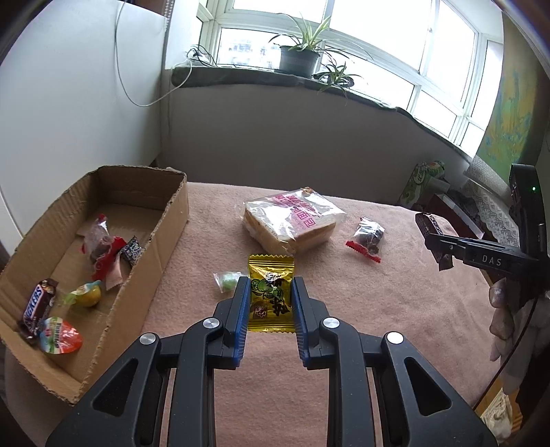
* **the bagged bread loaf aperture needed:** 0.12 m
* **the bagged bread loaf depth:** 0.24 m
* **depth of the cardboard box:** 0.26 m
